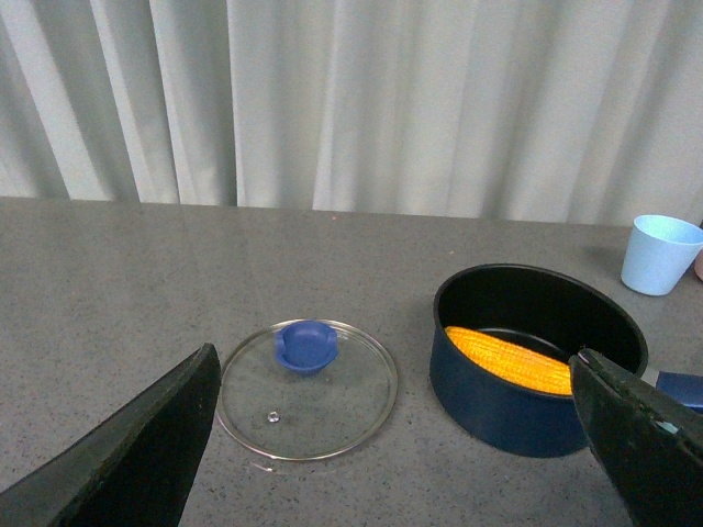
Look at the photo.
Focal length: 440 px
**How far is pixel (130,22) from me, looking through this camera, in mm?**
598 mm

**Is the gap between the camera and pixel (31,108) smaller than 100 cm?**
yep

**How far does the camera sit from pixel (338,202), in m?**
0.727 m

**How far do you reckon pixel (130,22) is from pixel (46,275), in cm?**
36.2 cm

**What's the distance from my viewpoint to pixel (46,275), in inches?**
22.4 in

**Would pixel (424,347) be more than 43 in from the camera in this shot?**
nope

